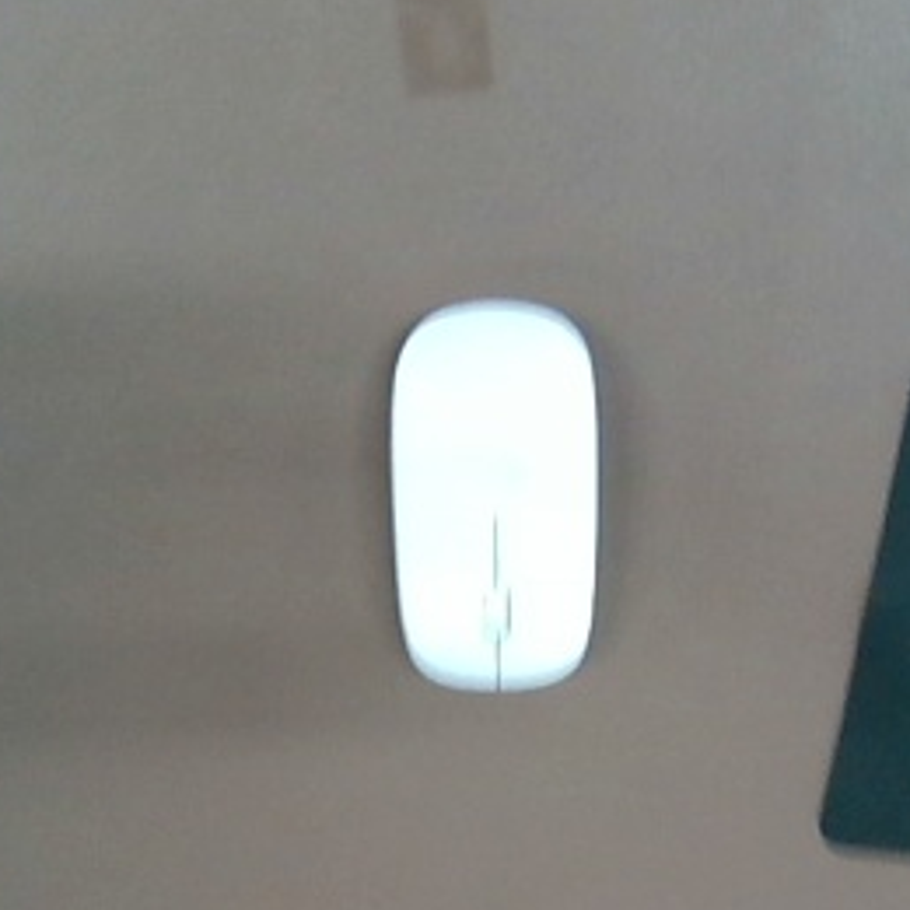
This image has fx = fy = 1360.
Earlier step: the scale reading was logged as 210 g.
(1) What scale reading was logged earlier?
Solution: 210 g
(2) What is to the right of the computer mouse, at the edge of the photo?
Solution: A dark, flat-looking object with a rounded corner is to the right of the mouse.
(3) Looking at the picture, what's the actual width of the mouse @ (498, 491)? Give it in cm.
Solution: 6.1 cm
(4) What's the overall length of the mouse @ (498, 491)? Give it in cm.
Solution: 11.6 cm
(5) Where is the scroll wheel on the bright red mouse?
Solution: The mouse is white, not red, and its scroll wheel is near the end closest to the bottom of the photo.
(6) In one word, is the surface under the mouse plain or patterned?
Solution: Plain
